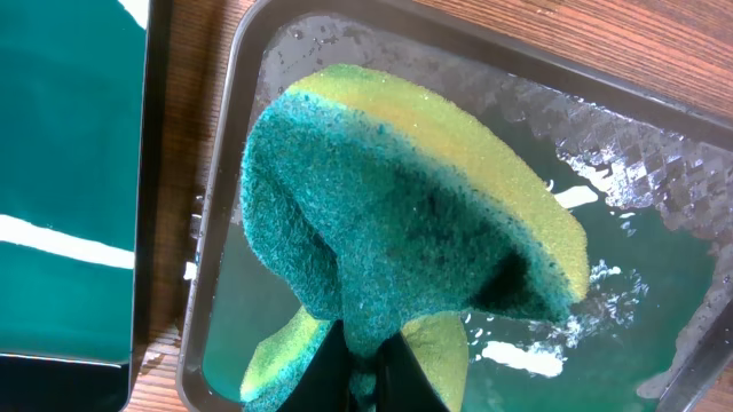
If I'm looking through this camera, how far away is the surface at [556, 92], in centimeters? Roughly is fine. 22 cm
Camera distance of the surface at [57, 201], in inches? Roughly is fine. 8 in
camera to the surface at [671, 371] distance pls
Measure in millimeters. 312 mm
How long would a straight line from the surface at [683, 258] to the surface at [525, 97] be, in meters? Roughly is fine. 0.18 m
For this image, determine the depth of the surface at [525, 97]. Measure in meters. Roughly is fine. 0.22 m
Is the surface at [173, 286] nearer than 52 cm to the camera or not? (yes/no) yes
